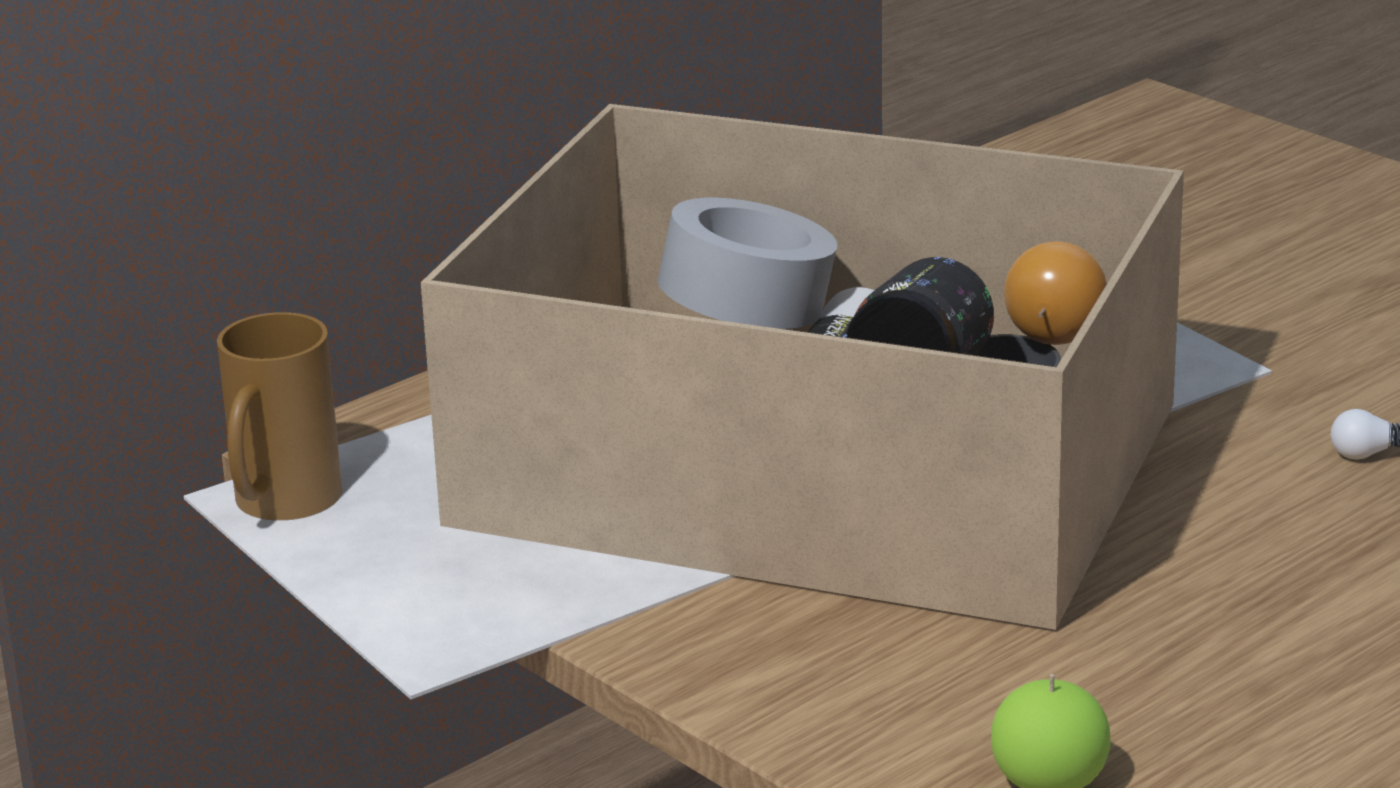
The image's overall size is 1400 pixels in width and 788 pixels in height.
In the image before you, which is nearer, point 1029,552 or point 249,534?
point 1029,552

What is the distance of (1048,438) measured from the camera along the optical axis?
1.76 metres

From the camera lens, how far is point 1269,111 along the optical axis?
13.451 feet

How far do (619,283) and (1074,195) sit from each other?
13.47 inches

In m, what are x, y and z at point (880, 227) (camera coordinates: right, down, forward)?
(0.122, -0.112, 2.083)

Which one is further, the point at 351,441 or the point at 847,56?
the point at 847,56

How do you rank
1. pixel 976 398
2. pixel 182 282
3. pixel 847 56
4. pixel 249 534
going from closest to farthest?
pixel 976 398
pixel 249 534
pixel 182 282
pixel 847 56

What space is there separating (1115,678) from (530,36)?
981mm

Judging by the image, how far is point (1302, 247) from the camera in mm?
2289

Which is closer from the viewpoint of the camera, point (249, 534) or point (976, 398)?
point (976, 398)

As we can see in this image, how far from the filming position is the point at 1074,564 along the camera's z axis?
1844 millimetres

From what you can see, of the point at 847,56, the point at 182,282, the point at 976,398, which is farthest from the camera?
the point at 847,56

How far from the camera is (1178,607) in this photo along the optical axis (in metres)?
1.84

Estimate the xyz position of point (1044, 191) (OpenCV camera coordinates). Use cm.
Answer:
(22.6, -13.3, 202.7)

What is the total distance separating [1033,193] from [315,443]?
1.627 feet

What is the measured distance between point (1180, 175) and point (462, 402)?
1.586 feet

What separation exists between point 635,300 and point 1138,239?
423mm

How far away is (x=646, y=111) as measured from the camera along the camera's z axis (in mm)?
2109

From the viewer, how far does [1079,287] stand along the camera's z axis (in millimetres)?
1924

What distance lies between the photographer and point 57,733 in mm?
2459

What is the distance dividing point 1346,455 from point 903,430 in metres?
0.35

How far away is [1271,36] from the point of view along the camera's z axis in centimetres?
434.4

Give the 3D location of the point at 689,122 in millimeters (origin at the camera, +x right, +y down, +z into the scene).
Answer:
(-7, -184, 2100)
